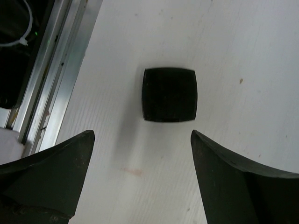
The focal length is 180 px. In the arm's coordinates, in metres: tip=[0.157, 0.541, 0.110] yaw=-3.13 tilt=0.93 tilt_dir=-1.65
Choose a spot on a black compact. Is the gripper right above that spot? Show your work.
Black compact: pixel (169, 94)
Where the gripper would land: (137, 130)
Error right in the image ≈ 0.035 m
Error up in the image ≈ 0.043 m
Image right, in the arm's axes = (cos(yaw), sin(yaw)) = (cos(-3.13), sin(-3.13)) = (-1.000, -0.012)
Image up, in the arm's axes = (-sin(yaw), cos(yaw)) = (0.012, -1.000)
Move = error right · image right + error up · image up = 0.035 · (-1.000, -0.012) + 0.043 · (0.012, -1.000) = (-0.034, -0.043) m
New position = tip + move = (0.157, 0.541) + (-0.034, -0.043) = (0.123, 0.498) m
Distance to move = √((-0.034)² + (-0.043)²) = 0.055 m
Lined up (within 0.02 m)? 0.055 ≥ 0.02, so no
